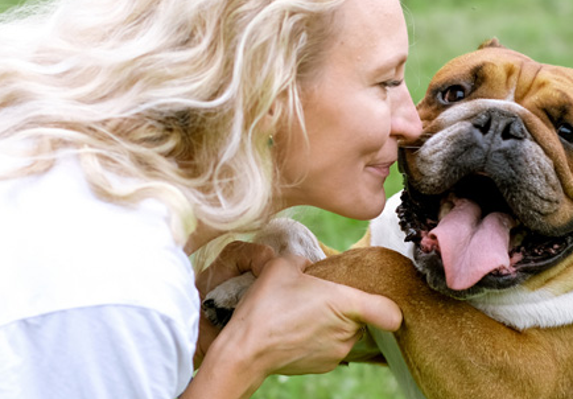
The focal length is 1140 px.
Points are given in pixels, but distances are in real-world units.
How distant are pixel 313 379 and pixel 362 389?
23cm

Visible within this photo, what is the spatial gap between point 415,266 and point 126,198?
0.90 meters

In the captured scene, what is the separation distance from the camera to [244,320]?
2.64 meters

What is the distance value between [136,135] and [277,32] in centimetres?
38

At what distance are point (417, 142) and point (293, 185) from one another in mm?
428

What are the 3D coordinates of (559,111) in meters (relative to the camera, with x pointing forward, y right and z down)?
(3.01, 0.73, -0.23)

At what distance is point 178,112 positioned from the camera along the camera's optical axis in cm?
254

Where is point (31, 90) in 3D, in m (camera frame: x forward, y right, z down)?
(2.59, -0.56, -0.24)

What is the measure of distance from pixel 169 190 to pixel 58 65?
1.61ft

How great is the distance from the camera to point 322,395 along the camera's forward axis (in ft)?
15.7

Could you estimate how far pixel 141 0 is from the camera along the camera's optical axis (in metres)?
2.66

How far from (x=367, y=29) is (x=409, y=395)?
103cm

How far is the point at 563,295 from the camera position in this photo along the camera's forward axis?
2.99 metres

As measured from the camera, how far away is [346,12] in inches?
106

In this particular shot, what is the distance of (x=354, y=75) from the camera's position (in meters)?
2.68

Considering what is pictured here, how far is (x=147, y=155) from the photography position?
96.4 inches

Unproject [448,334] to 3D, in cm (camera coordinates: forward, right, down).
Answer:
(272, 39, 33)

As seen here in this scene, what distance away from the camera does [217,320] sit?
2.99 metres
